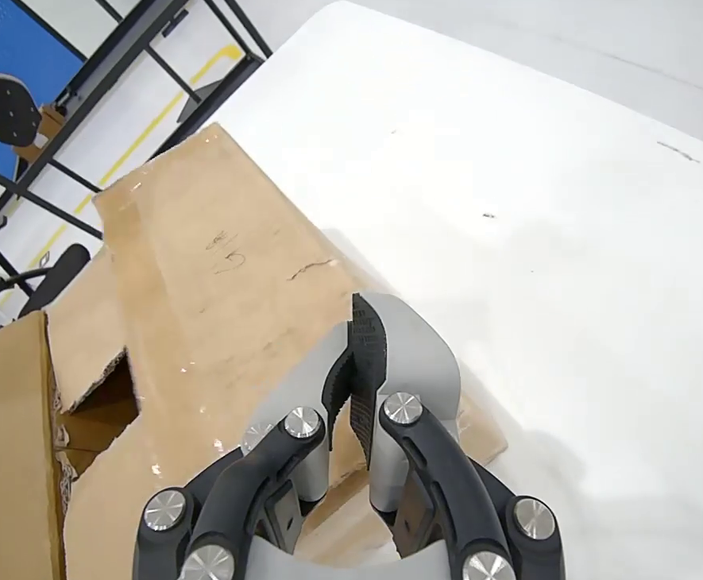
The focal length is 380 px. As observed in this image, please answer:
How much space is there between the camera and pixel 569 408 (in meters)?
0.246

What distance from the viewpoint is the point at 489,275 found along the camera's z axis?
0.318 m

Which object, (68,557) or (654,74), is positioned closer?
(68,557)

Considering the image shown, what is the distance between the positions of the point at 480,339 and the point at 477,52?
1.115 ft

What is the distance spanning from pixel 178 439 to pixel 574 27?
1.575 metres

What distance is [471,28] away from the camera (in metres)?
1.422

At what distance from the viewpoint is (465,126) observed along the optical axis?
1.307ft

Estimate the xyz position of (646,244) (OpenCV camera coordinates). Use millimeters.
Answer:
(211, -33, 265)

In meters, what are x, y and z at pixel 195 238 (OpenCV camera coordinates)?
(-0.105, -0.031, 0.253)

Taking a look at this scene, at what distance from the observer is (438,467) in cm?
7.2

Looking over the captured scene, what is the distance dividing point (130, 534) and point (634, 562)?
10.96 inches

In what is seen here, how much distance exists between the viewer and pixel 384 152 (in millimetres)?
443

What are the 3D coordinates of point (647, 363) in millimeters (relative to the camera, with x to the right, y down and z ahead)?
(192, 49, 235)

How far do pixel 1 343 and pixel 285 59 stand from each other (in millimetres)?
576

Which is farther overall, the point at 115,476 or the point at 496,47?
the point at 496,47

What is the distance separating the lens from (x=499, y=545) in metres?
0.058

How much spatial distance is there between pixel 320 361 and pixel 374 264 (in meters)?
0.280

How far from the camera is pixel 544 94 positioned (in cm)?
36.5

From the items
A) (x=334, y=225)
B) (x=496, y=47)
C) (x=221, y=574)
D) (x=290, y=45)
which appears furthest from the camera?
(x=496, y=47)

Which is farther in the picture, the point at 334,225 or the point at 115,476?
the point at 334,225

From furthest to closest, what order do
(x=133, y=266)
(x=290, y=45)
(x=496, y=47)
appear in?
(x=496, y=47) > (x=290, y=45) > (x=133, y=266)

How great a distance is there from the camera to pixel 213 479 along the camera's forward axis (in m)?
0.077

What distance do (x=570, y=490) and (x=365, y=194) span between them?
13.21 inches
